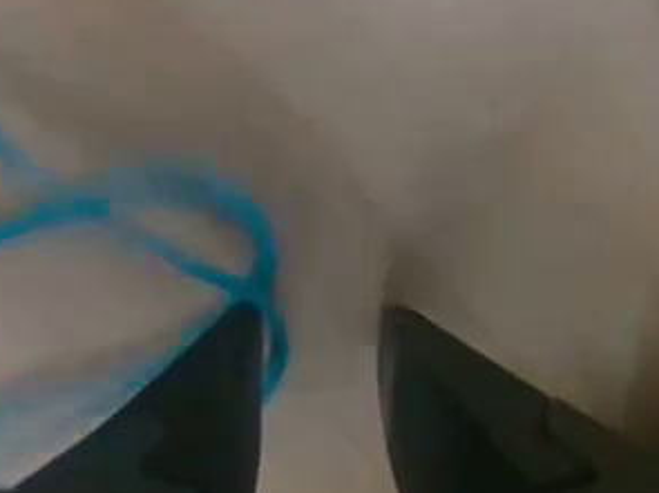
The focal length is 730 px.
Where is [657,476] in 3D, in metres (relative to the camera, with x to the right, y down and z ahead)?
(0.026, 0.018, 0.062)

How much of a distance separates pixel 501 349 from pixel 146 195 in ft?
0.190

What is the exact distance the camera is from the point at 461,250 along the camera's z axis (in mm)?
102

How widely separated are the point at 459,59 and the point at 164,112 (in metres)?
0.036

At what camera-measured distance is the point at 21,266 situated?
0.094m

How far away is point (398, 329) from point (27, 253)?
4.9 centimetres

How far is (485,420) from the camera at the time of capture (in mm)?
70

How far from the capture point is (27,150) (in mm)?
86

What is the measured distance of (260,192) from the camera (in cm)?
9.3

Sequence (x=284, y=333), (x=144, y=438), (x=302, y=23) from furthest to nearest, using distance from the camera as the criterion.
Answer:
(x=284, y=333)
(x=302, y=23)
(x=144, y=438)

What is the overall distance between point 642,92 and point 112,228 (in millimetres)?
71

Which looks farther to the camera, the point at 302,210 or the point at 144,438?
the point at 302,210

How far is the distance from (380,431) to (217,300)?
35mm

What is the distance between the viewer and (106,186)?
89mm

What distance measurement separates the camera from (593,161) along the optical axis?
10.1 centimetres

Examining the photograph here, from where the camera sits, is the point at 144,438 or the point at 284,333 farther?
the point at 284,333

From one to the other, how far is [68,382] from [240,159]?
0.042 metres

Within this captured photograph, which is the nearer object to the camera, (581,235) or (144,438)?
(144,438)

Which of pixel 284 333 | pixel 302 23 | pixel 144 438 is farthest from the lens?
pixel 284 333

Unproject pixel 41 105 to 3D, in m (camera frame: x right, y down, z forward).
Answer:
(-0.035, -0.017, 0.084)

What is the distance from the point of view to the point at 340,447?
11.6 cm

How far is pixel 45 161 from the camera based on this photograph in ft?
0.284

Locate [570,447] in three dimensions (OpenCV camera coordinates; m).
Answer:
(0.021, 0.017, 0.066)
